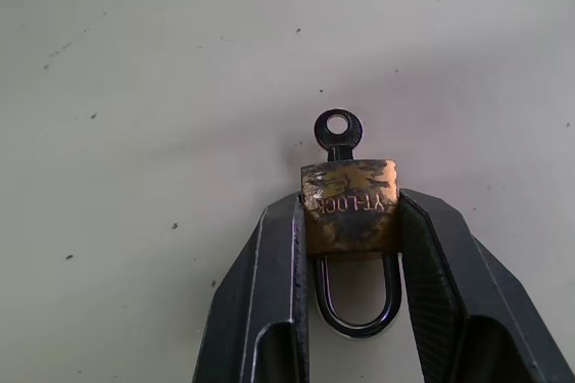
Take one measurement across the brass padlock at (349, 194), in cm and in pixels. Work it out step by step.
Actual span ≈ 5.3 cm
Edges: (347, 111), (354, 338)
Span in the image = sqrt((354 - 347)^2 + (338 - 111)^2) = 227 px
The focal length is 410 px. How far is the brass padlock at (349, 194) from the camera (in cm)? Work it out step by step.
Depth = focal length * actual span / span in the image = 410 * 5.3 / 227 = 9.6 cm
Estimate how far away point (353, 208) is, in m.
0.092
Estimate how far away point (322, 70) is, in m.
0.124
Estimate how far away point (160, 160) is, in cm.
11.5
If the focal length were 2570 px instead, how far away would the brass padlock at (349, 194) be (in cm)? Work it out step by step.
Depth = focal length * actual span / span in the image = 2570 * 5.3 / 227 = 60.0 cm
